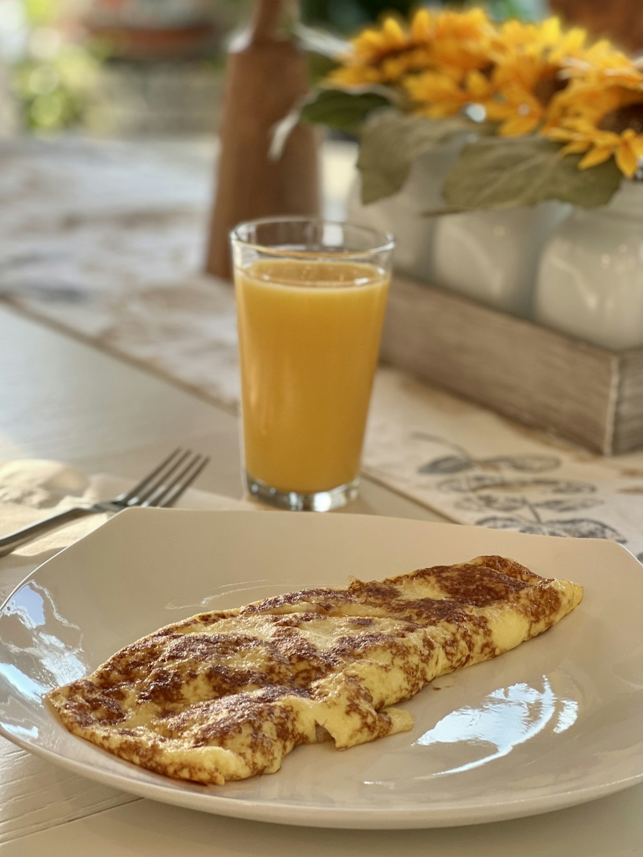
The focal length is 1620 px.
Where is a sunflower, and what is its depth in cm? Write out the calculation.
Location: (418, 48)
Edge pixels: (328, 75), (493, 31)
Span in the image = √((493 - 328)² + (75 - 31)²) = 171 px
Real span ≈ 11.0 cm
Depth = focal length · real span / span in the image = 1620 · 11.0 / 171 = 104.2 cm
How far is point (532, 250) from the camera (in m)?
0.943
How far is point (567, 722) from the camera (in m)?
0.625
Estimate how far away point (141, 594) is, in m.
0.692
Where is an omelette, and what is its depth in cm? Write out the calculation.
Location: (305, 668)
Edge pixels: (73, 732), (579, 586)
Span in the image = √((579 - 73)² + (732 - 586)²) = 527 px
Real span ≈ 20.4 cm
Depth = focal length · real span / span in the image = 1620 · 20.4 / 527 = 62.7 cm
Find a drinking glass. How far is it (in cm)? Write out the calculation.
Location: (308, 354)
Edge pixels: (300, 508), (313, 220)
Span in the image = √((313 - 300)² + (508 - 220)²) = 288 px
Real span ≈ 14.6 cm
Depth = focal length · real span / span in the image = 1620 · 14.6 / 288 = 82.1 cm
